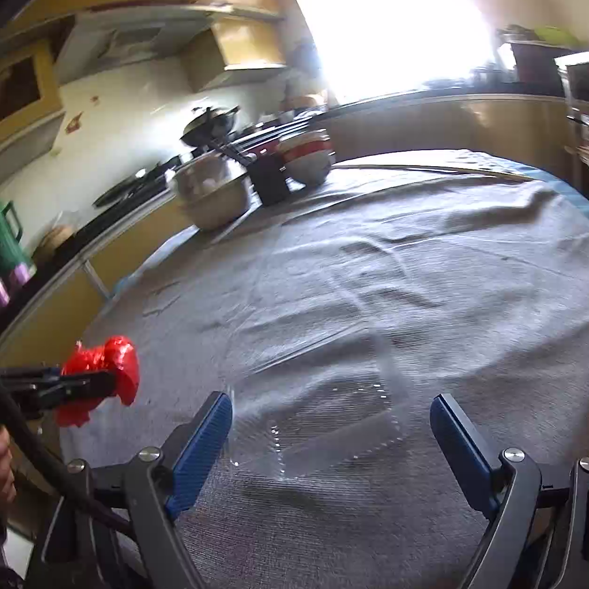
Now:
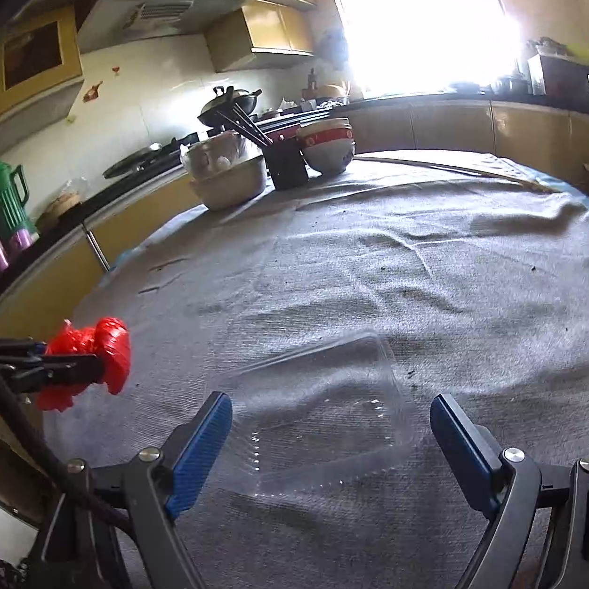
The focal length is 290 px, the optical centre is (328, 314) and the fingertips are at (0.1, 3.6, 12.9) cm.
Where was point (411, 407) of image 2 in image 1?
[393, 395]
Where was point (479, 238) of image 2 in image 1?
[453, 234]
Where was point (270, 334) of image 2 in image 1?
[266, 343]
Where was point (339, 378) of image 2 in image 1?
[329, 375]
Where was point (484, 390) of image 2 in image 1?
[458, 373]
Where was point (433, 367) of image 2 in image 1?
[411, 358]
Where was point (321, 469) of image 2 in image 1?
[319, 454]
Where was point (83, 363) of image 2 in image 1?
[96, 378]
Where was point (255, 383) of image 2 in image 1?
[255, 387]
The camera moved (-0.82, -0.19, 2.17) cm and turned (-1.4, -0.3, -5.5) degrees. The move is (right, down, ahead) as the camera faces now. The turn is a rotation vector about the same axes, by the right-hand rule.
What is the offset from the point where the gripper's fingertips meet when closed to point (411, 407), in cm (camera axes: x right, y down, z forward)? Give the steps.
Same point in image 1: (393, 395)
Lens distortion: too large to triangulate
Depth by eye: about 13.2 cm
Right of the camera: about 4.0 cm
Down from the camera: about 4.5 cm
Offset = (right, down, depth) - fingertips = (4.0, 4.5, 13.2) - (0.1, 3.6, 12.9) = (3.9, 0.9, 0.3) cm
Would the fingertips close on that exact spot? maybe
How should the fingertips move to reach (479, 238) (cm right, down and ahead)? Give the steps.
Same point in image 1: (453, 234)
Lens distortion: too large to triangulate
Depth by eye: about 23.7 cm
Right of the camera: about 14.0 cm
Down from the camera: about -7.2 cm
Offset = (right, down, depth) - fingertips = (14.0, -7.2, 23.7) - (0.1, 3.6, 12.9) = (13.9, -10.8, 10.8) cm
Would the fingertips close on that exact spot? no
